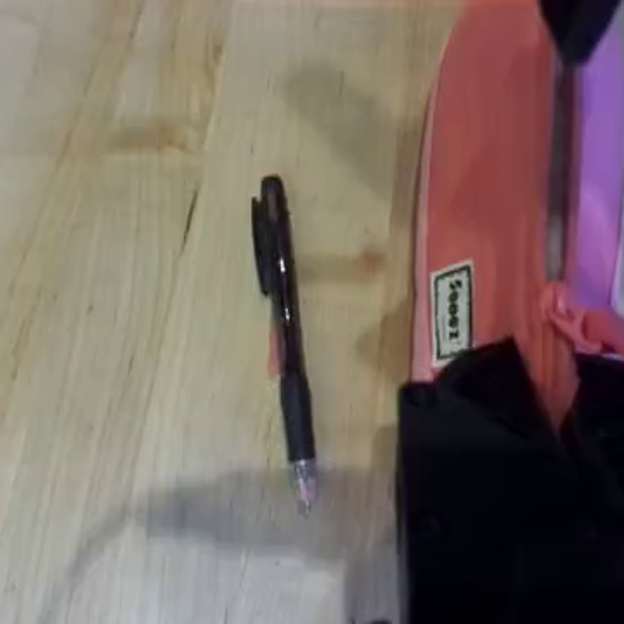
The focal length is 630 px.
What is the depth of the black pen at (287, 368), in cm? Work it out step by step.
Real size ≈ 14.5 cm
Endpoints: (265, 177), (305, 511)
Size in pixels = √((305 - 265)² + (511 - 177)²) = 336 px
Depth = focal length · real size / size in pixels = 630 · 14.5 / 336 = 27.2 cm
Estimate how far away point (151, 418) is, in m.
0.26
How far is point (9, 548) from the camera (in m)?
0.24
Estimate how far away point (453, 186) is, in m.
0.22
